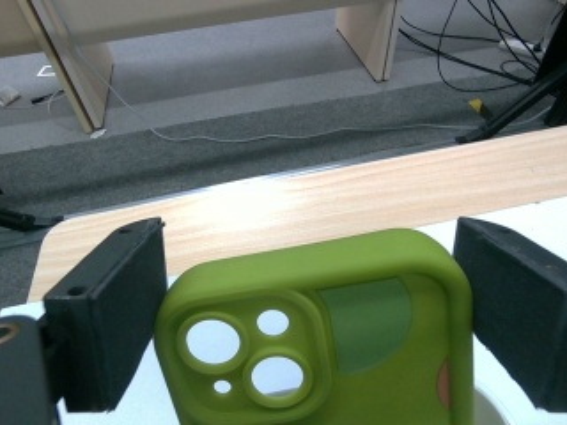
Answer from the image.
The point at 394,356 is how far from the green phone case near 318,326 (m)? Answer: Approximately 0.020 meters.
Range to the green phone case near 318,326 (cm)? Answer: Approximately 8.5 centimeters.
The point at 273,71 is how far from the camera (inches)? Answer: Approximately 69.6 inches.
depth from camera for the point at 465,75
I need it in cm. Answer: Approximately 164.3 centimeters.
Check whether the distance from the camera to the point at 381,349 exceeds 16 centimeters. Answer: No.
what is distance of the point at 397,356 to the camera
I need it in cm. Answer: Approximately 8.9 centimeters.
